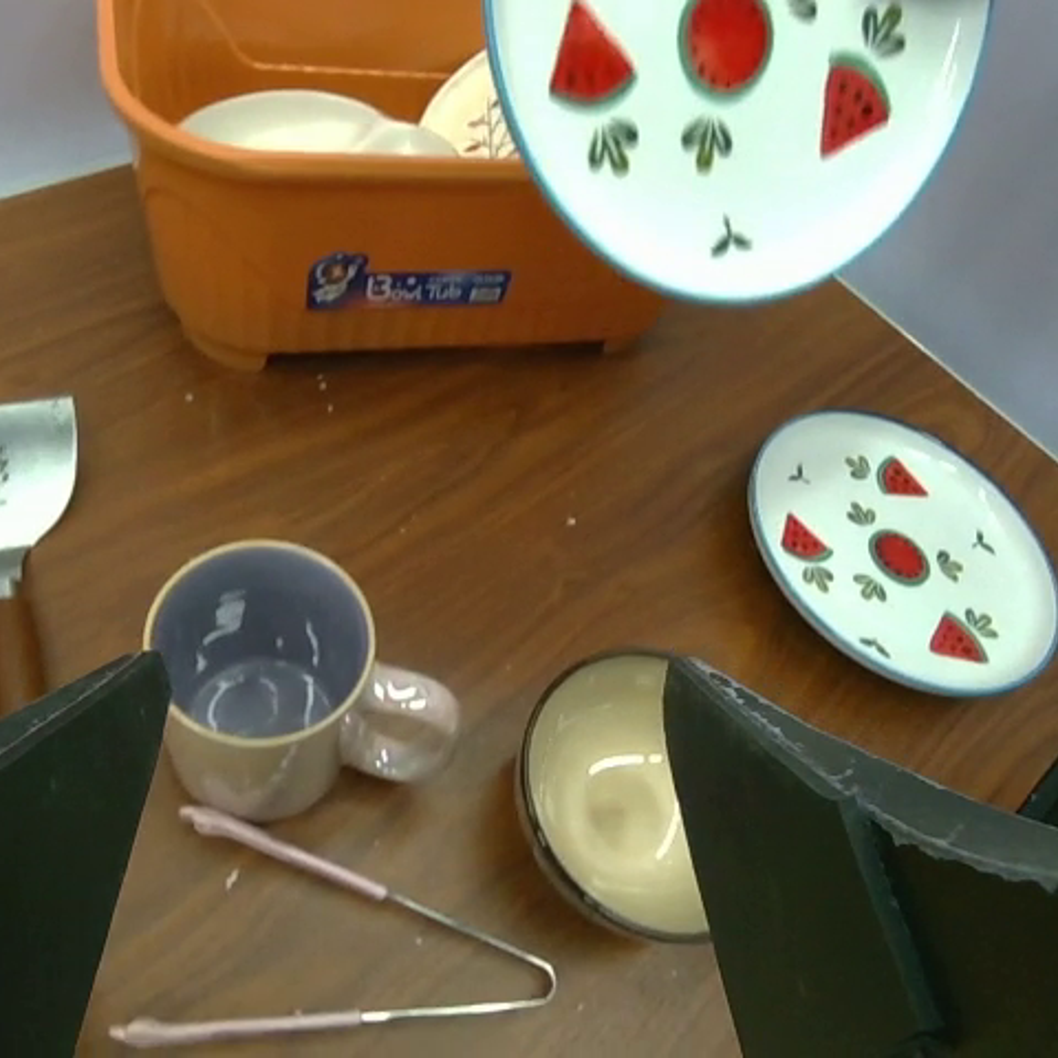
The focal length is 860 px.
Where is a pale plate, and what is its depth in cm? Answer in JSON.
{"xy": [962, 574], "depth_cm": 53.7}
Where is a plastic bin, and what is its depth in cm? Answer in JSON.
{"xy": [256, 230], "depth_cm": 43.6}
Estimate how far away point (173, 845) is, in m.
0.386
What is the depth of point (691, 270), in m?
0.326
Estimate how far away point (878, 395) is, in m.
0.647
